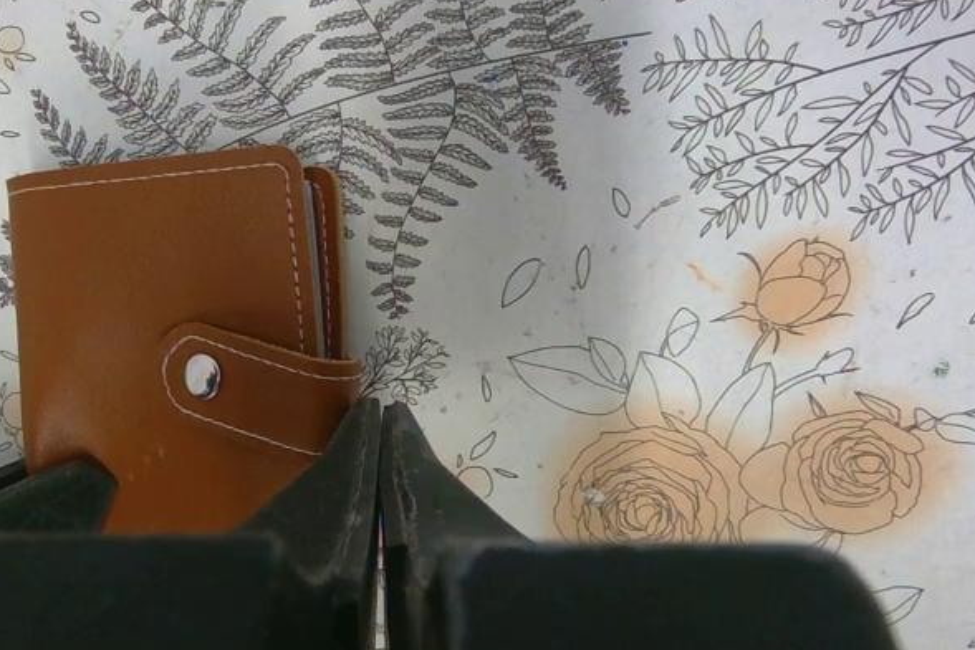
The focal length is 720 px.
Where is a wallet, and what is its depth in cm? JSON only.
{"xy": [191, 376], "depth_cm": 14.9}
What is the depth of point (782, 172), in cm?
14.2
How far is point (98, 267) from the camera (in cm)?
15.2
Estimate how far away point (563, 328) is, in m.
0.154
